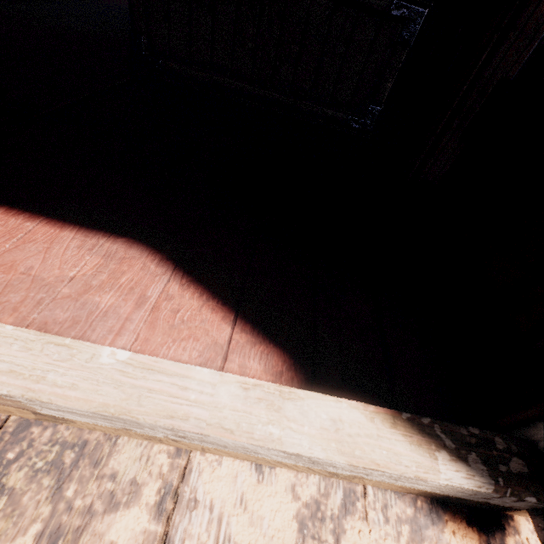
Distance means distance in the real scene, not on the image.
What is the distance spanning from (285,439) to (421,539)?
45cm

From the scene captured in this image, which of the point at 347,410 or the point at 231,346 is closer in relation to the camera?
the point at 347,410

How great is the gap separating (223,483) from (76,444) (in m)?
0.35

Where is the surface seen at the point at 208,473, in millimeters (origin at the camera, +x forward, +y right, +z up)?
(639, -149, -474)

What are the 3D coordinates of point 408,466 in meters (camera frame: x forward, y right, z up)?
(0.56, 0.28, -0.40)

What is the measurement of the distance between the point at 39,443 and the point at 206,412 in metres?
0.41

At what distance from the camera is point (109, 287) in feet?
2.62

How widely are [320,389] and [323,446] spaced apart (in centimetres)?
18

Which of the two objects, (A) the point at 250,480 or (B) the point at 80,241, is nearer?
(A) the point at 250,480

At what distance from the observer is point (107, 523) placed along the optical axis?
55cm

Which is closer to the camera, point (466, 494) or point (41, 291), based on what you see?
point (466, 494)

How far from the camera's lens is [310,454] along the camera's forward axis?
0.55 metres

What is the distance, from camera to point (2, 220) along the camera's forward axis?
2.90ft

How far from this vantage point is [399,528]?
0.65 m

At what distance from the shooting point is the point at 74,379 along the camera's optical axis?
1.75ft

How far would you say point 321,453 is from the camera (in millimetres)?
547

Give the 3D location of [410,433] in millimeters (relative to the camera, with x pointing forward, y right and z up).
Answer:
(606, 310, -359)

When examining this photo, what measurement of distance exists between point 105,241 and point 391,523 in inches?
44.6

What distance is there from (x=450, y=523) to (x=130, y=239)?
4.03 feet

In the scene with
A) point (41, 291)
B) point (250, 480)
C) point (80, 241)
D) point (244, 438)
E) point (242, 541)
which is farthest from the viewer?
point (80, 241)

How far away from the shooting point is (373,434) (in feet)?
1.92

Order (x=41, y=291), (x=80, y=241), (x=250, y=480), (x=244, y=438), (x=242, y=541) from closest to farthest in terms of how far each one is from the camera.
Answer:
(x=244, y=438)
(x=242, y=541)
(x=250, y=480)
(x=41, y=291)
(x=80, y=241)

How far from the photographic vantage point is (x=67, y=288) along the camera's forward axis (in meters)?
0.77
